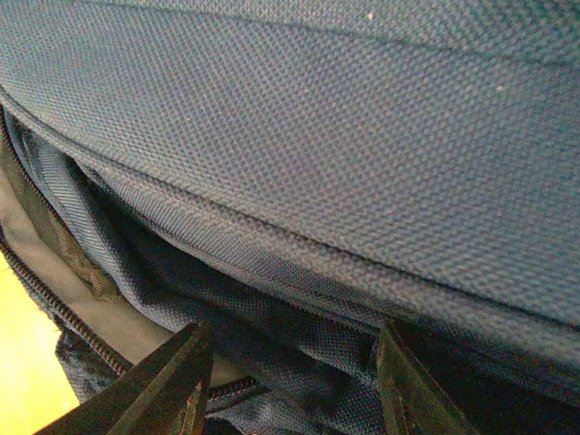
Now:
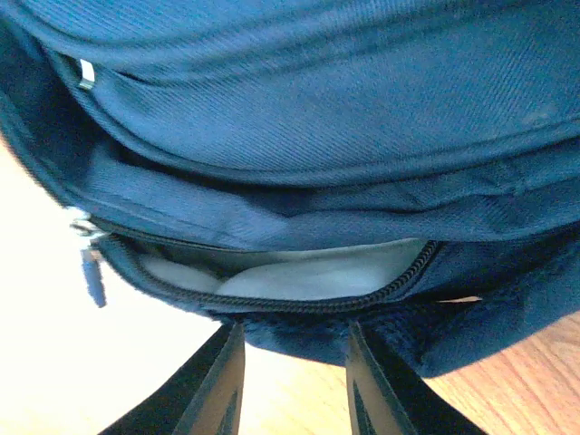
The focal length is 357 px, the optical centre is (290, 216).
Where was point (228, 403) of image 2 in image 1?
on the gripper
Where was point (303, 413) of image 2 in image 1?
out of view
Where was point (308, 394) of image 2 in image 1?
out of view
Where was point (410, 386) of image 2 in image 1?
on the gripper
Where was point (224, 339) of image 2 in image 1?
on the gripper
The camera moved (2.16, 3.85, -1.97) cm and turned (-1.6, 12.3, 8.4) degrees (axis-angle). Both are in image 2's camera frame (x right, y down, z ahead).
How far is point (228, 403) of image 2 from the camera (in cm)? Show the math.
Same point in image 1: it moves with the camera, so can't triangulate
Depth ≈ 8.8 cm
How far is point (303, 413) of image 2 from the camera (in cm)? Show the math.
Same point in image 1: out of view, so can't triangulate
Depth ≈ 15.3 cm
